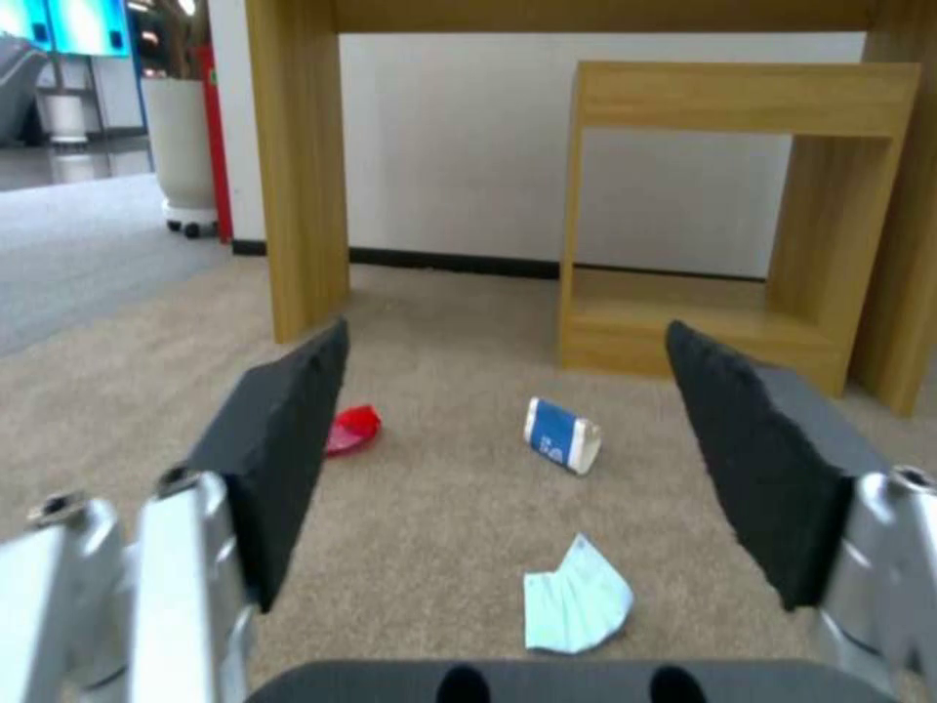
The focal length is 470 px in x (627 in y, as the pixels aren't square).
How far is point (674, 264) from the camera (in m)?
1.54
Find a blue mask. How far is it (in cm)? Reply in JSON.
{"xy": [577, 602], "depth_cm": 52.4}
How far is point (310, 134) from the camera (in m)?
1.19
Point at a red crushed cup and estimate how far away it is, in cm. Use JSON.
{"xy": [351, 429], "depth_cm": 78.4}
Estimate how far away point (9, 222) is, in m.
2.22
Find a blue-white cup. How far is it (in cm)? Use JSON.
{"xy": [562, 436], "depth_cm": 75.5}
